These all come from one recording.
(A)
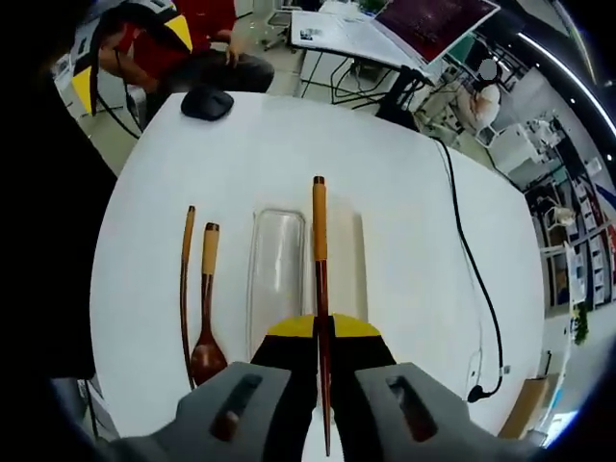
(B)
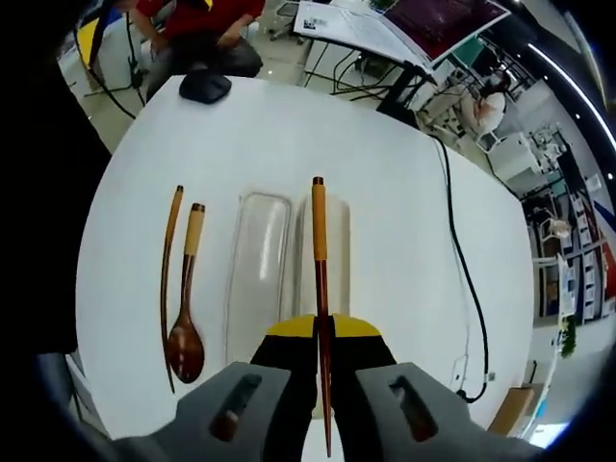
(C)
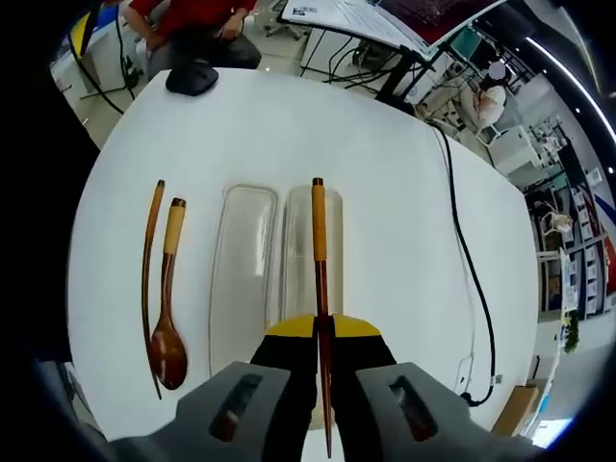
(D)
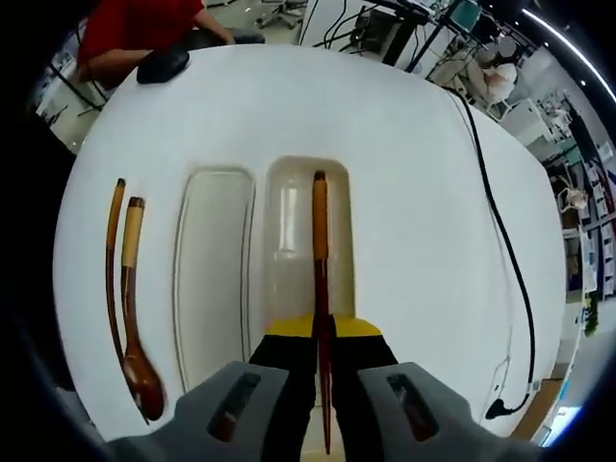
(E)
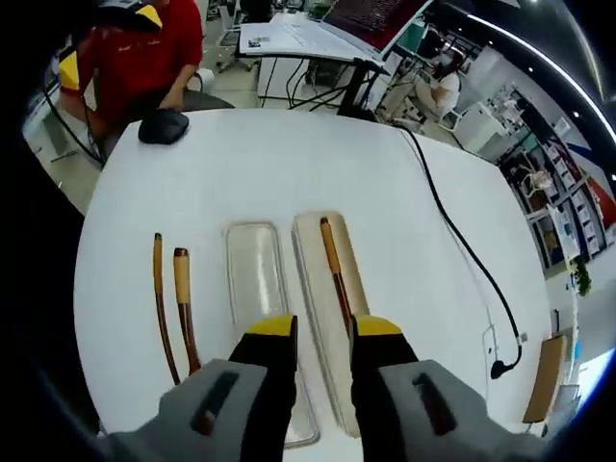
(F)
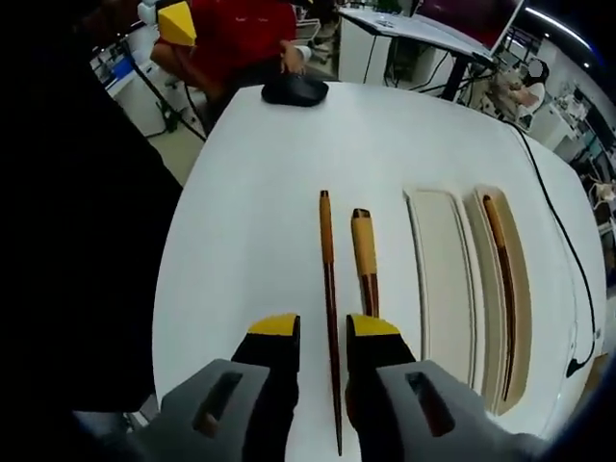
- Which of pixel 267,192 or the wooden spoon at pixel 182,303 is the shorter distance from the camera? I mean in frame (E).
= wooden spoon at pixel 182,303
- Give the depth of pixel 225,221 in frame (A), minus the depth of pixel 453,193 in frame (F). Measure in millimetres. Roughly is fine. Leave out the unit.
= 30
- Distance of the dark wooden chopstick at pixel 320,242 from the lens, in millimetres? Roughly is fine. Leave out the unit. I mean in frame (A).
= 126
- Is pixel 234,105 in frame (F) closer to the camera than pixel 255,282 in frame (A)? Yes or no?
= No.
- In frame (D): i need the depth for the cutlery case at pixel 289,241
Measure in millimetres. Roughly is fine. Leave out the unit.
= 132
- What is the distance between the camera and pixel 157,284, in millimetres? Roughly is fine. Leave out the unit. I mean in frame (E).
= 146
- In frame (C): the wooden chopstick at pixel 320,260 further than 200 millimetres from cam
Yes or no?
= No.
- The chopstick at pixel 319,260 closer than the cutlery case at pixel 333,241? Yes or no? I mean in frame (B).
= Yes.
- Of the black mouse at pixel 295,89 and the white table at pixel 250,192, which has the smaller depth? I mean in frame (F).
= white table
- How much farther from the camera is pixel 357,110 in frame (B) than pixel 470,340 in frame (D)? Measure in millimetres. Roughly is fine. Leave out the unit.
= 183
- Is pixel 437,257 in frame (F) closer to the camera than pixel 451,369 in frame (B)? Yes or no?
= Yes.
